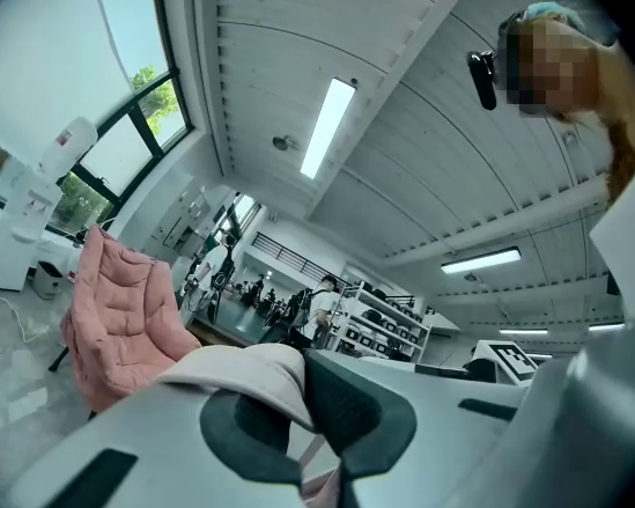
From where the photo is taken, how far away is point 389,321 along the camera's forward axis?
3300 mm

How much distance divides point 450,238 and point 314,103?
265.0 centimetres

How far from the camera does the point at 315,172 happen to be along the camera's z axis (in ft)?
7.038

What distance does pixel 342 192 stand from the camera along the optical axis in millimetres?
2798

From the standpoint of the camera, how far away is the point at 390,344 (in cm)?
330.6

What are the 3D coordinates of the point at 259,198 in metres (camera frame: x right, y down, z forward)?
(-1.184, -1.171, 3.463)

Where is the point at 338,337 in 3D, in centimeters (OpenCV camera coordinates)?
(37.5, 141.8, 281.9)

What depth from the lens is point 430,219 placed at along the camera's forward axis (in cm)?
242.2

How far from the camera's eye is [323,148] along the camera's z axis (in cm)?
176.9

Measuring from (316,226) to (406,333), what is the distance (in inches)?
118.62

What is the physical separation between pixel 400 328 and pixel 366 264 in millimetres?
1587

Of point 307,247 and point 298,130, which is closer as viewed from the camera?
point 298,130

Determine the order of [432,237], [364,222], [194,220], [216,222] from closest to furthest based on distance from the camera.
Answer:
[194,220] < [432,237] < [364,222] < [216,222]

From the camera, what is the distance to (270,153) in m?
2.602

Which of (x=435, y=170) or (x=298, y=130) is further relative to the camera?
(x=298, y=130)

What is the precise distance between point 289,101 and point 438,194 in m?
2.142

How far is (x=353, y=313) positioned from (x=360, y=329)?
401 mm

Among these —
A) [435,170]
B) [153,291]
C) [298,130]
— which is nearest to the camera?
[153,291]

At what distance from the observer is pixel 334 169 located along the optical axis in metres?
2.250

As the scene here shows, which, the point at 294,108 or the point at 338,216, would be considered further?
the point at 338,216

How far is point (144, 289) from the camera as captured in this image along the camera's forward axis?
2.741 feet

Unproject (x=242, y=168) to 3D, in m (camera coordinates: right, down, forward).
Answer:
(-1.498, -1.776, 3.220)

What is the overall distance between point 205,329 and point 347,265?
3.863 meters
